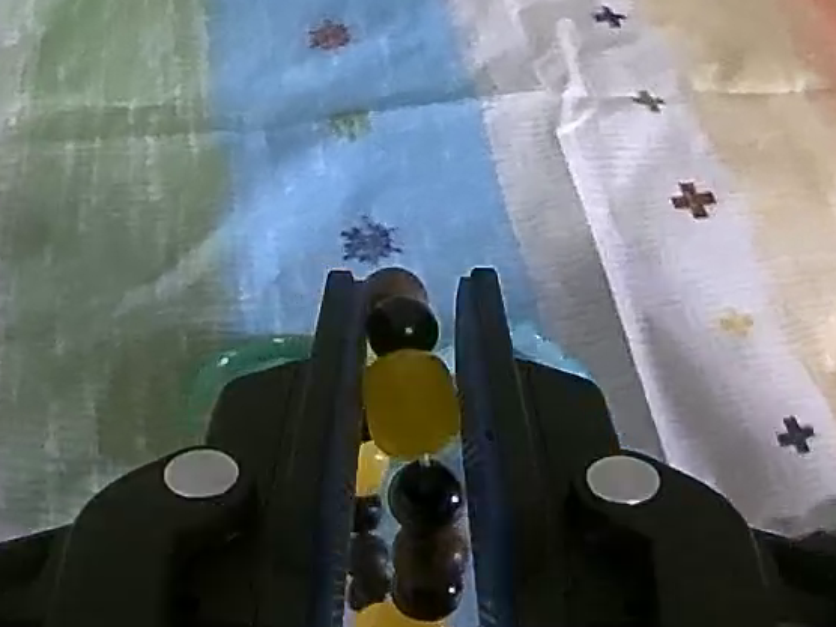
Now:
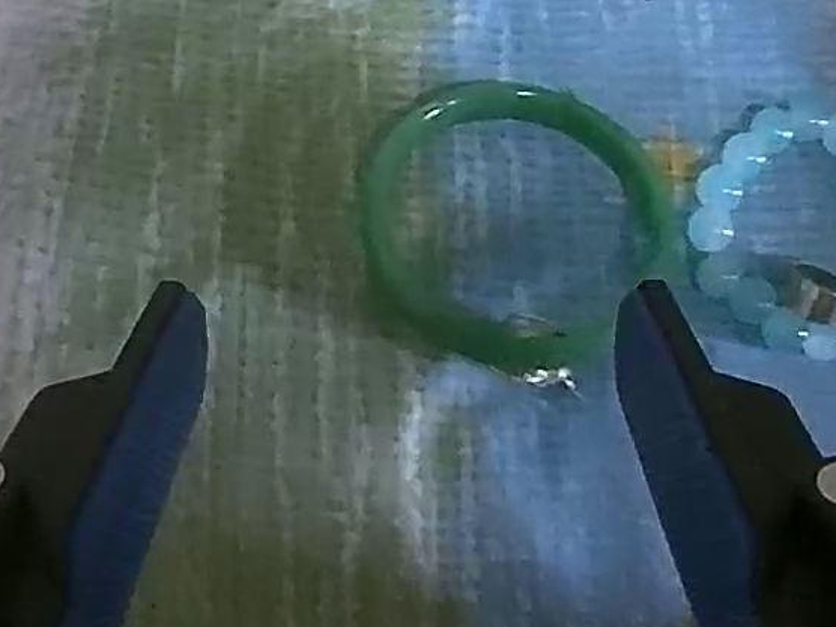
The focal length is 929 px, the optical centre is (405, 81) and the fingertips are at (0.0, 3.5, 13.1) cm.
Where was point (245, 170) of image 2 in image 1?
[110, 406]
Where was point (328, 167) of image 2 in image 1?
[164, 401]
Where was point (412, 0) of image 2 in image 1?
[211, 286]
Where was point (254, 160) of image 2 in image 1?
[116, 399]
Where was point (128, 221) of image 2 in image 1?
[37, 443]
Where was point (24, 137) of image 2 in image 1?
out of view
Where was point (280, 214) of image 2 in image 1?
[134, 432]
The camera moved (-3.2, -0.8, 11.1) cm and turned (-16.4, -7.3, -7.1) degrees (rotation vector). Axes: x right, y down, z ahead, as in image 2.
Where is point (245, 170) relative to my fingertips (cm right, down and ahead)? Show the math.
Same point in image 1: (110, 406)
Lens distortion: too large to triangulate
Estimated depth ≈ 20.1 cm
Right of the camera = (x − centre x) × depth ÷ focal length = (245 − 405) × 20.1 ÷ 929 = -3.5 cm
Down from the camera = (y − centre y) × depth ÷ focal length = (170 − 81) × 20.1 ÷ 929 = 1.9 cm
From the fingertips = (right, down, depth) − fingertips = (-3.5, 1.9, 20.1) − (0.0, 3.5, 13.1) = (-3.5, -1.6, 7.0) cm
Between the fingers? no
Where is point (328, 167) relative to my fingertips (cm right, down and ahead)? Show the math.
Same point in image 1: (164, 401)
Lens distortion: too large to triangulate
Estimated depth ≈ 20.4 cm
Right of the camera = (x − centre x) × depth ÷ focal length = (328 − 405) × 20.4 ÷ 929 = -1.7 cm
Down from the camera = (y − centre y) × depth ÷ focal length = (167 − 81) × 20.4 ÷ 929 = 1.9 cm
From the fingertips = (right, down, depth) − fingertips = (-1.7, 1.9, 20.4) − (0.0, 3.5, 13.1) = (-1.7, -1.6, 7.3) cm
Between the fingers? no
